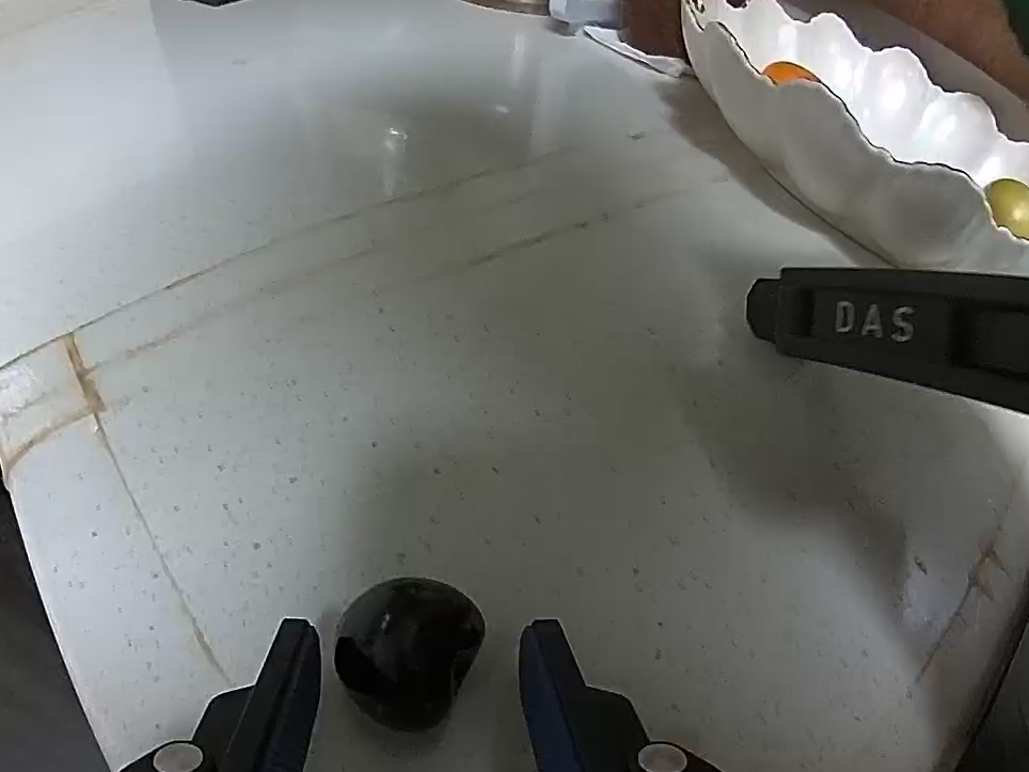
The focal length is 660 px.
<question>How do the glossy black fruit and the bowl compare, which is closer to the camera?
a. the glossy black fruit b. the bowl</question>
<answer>a. the glossy black fruit</answer>
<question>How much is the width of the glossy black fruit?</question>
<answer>25 mm</answer>
